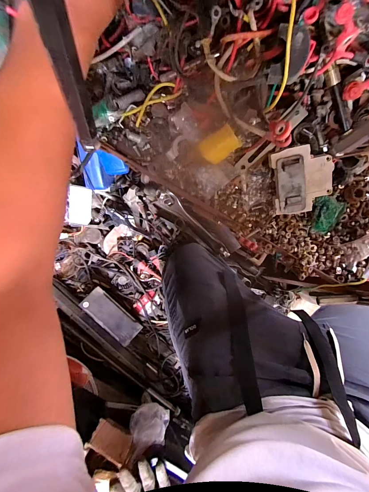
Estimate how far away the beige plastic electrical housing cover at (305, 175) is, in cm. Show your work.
Edge pixels: (301, 145), (301, 213)
True size ≈ 7.9 cm
Apparent size = 213 - 145 = 68 px
Focal length ≈ 250 px
Depth = focal length · true size / apparent size = 250 · 7.9 / 68 = 29.0 cm
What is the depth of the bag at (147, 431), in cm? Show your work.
Edge pixels: (140, 405), (140, 457)
True size ≈ 11.4 cm
Apparent size = 457 - 405 = 52 px
Depth = focal length · true size / apparent size = 250 · 11.4 / 52 = 54.8 cm
